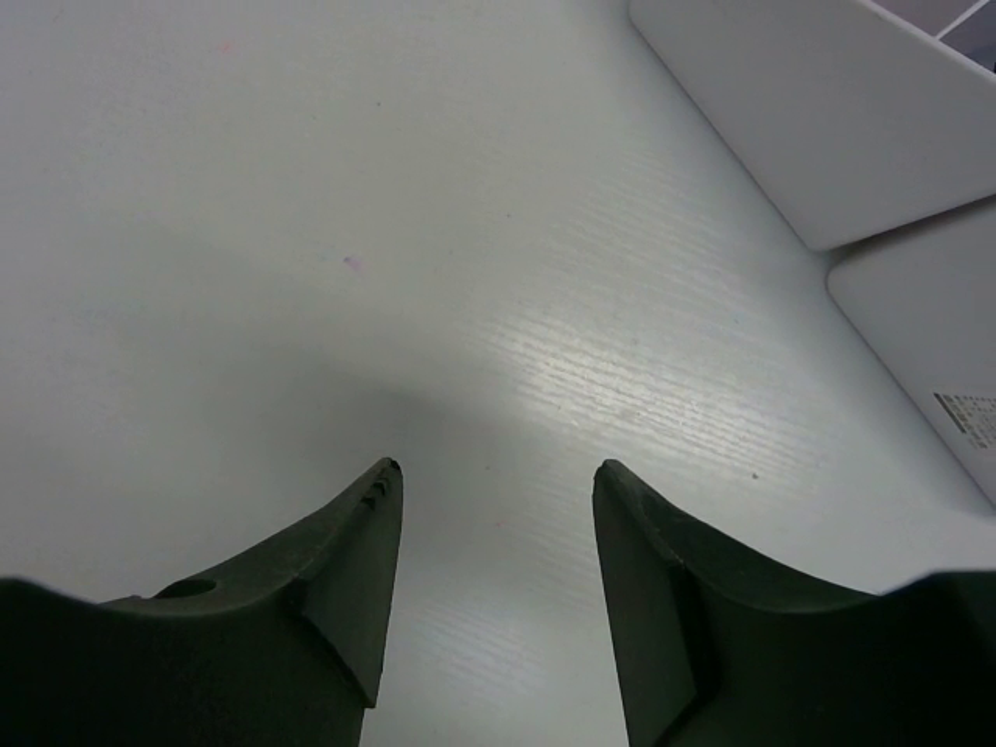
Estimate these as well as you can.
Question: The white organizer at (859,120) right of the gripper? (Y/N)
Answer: Y

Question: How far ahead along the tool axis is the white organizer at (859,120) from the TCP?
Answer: 10.9 centimetres from the fingertips.

